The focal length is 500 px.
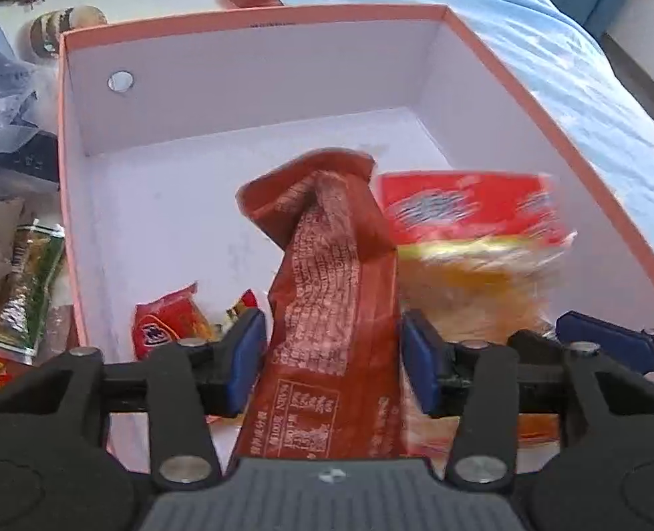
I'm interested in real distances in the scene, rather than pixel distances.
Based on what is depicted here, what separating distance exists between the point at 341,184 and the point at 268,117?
0.868 feet

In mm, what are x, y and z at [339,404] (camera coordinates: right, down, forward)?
(3, 37, 130)

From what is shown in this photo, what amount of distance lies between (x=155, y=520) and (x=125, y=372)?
4.5 centimetres

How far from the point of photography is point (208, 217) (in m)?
0.349

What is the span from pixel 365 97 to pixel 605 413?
38.8cm

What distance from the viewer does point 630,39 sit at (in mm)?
1698

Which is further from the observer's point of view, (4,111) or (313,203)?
(4,111)

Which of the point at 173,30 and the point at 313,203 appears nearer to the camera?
the point at 313,203

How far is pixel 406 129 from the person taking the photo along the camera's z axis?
0.434 meters

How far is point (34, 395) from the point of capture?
0.257ft

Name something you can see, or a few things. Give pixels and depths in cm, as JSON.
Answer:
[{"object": "orange box", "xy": [570, 145], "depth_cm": 29.2}, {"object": "long brown-red packet", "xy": [336, 292], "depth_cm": 14.6}]

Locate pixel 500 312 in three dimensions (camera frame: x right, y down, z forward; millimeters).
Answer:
(67, 19, 186)

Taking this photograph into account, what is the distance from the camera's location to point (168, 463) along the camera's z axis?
0.212 feet

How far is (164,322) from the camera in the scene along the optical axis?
286mm

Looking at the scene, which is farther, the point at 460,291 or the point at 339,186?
the point at 460,291

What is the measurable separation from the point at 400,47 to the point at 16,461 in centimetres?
39.9

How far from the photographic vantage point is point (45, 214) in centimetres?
31.5

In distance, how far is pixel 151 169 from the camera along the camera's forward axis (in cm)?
35.8
